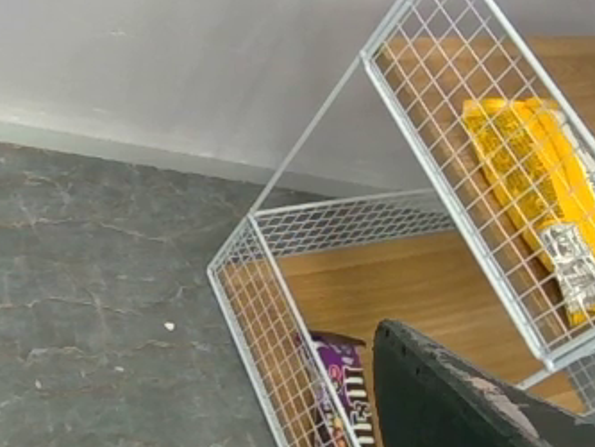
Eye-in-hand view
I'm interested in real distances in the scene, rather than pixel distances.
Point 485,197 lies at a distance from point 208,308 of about 26.2 cm.
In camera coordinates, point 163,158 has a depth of 65.8 cm.
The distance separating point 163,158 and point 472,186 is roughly 32.5 cm.
